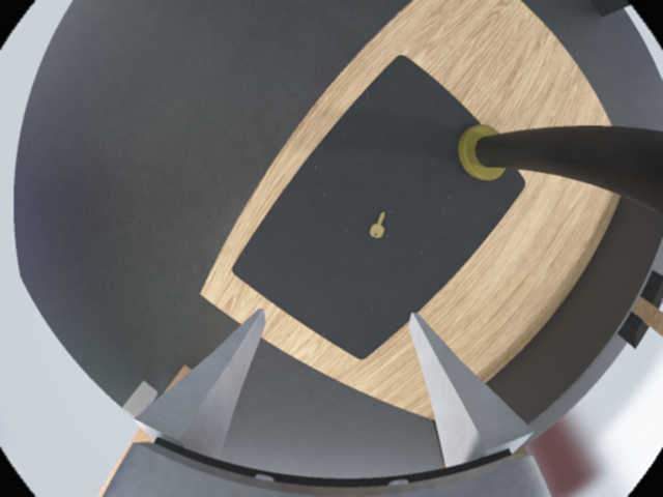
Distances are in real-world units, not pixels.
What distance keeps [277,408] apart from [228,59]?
2336 millimetres

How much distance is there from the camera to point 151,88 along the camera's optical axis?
0.91 meters

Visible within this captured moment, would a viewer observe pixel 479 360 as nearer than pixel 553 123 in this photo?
No

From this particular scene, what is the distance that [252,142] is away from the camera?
3.318 ft

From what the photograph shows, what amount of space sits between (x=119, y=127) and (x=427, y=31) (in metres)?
1.75

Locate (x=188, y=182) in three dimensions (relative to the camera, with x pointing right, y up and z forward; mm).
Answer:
(-760, 348, 1083)

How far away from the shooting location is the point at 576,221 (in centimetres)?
32.9

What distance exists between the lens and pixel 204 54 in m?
0.86

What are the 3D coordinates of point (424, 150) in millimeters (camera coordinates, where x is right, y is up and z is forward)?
(141, 148, 325)

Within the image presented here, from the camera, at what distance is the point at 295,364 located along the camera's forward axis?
1396mm

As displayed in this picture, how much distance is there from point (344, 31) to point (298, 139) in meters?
1.00

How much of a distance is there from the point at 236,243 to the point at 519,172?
51.5cm

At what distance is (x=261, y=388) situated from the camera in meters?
1.50

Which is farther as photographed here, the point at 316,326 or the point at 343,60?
the point at 343,60

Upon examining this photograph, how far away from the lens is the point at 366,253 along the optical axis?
37.9 centimetres

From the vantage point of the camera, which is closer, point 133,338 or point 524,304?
point 524,304

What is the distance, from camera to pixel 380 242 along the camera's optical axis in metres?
0.37
